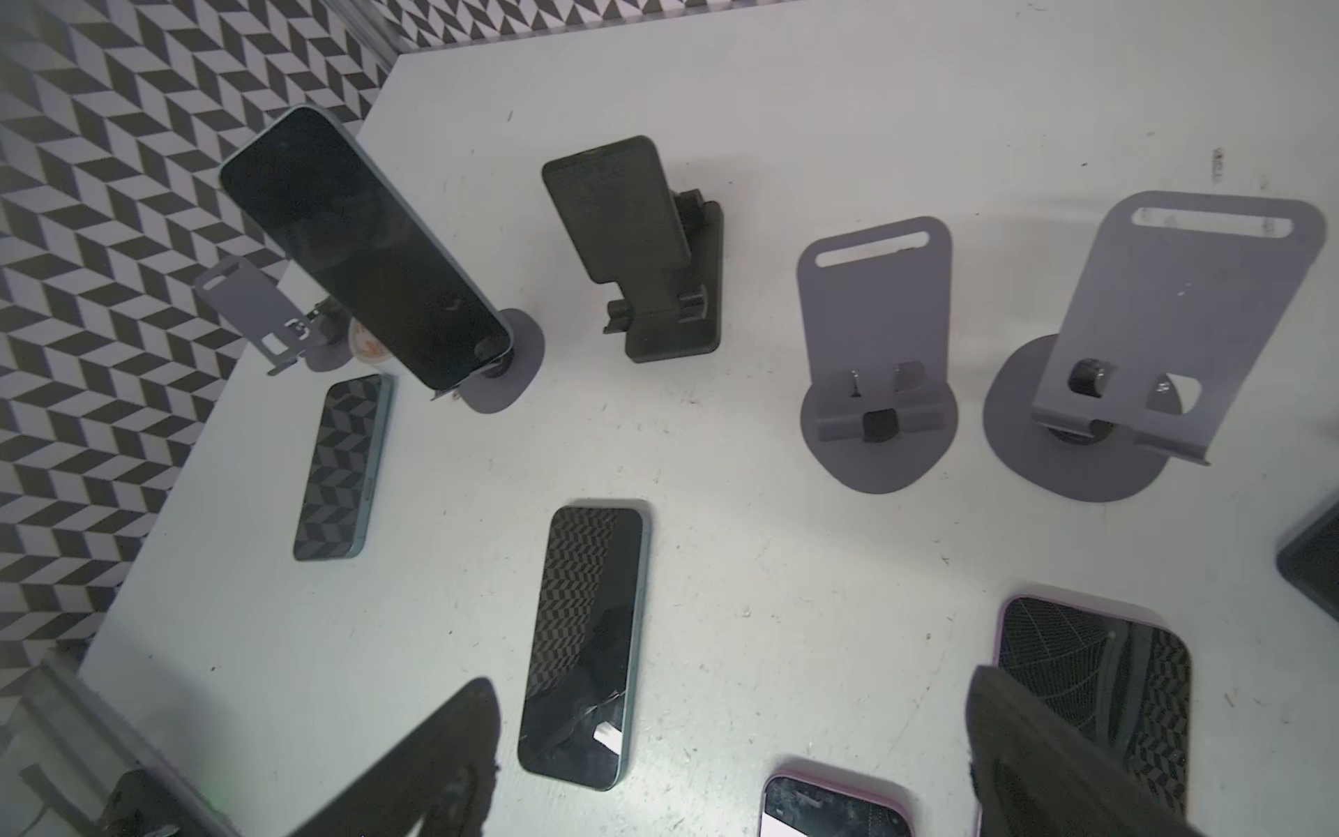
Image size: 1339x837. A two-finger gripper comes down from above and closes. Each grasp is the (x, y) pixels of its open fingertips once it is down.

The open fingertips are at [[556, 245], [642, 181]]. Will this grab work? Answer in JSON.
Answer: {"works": false, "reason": "finger_hits_object"}

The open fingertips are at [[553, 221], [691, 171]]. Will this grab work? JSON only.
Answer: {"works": true}

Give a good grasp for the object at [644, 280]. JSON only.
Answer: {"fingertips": [[553, 232], [690, 181]]}

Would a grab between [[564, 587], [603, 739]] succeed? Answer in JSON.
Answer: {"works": false, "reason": "too_narrow"}

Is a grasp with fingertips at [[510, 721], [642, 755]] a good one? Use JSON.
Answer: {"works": false, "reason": "slips"}

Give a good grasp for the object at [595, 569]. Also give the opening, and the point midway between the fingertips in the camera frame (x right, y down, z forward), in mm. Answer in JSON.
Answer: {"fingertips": [[526, 626], [652, 644]], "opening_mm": 90, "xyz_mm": [-78, 113, 285]}

